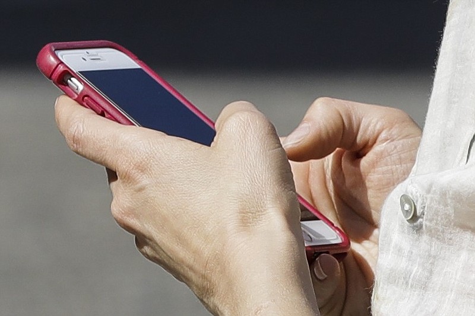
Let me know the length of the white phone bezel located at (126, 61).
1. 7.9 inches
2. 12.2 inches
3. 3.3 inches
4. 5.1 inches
4
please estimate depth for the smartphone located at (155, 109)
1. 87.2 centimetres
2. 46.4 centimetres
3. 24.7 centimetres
2
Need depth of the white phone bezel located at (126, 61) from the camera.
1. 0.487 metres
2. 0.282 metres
1
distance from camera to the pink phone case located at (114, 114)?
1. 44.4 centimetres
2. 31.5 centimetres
1
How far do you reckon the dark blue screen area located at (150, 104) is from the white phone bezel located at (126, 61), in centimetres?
3.0 centimetres
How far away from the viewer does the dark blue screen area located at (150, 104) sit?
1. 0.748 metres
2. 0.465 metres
2
